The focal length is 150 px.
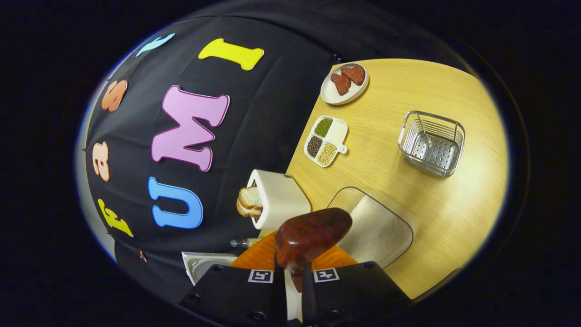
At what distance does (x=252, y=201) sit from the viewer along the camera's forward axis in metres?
0.379

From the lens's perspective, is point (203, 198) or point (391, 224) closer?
point (391, 224)

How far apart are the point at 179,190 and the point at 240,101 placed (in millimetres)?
525

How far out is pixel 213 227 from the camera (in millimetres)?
635

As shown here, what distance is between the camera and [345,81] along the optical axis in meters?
0.373

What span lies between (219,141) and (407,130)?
63.0 cm

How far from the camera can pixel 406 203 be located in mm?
202

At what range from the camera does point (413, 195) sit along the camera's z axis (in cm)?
19.2

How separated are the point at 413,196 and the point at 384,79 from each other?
0.339 metres

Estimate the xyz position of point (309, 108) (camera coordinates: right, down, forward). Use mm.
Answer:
(90, -326, 654)

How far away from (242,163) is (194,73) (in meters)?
0.532

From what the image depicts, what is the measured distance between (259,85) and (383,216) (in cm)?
67.4

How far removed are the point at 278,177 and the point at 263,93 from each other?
0.414 metres

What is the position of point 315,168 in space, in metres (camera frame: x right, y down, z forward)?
(0.080, 0.004, 0.466)

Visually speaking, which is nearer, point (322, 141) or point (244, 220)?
point (322, 141)

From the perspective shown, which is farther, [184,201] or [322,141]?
[184,201]

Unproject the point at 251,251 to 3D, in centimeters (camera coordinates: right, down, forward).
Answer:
(-3.0, 7.4, 9.2)

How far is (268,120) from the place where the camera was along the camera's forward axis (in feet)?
1.960

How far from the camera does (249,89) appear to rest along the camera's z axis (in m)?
0.517

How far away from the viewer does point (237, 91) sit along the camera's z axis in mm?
501

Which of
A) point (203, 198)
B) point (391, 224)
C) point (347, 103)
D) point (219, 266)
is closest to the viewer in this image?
point (219, 266)

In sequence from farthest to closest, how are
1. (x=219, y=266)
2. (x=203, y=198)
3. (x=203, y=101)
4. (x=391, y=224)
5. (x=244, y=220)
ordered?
(x=244, y=220), (x=203, y=198), (x=203, y=101), (x=391, y=224), (x=219, y=266)

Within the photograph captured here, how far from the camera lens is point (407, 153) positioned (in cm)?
18.8
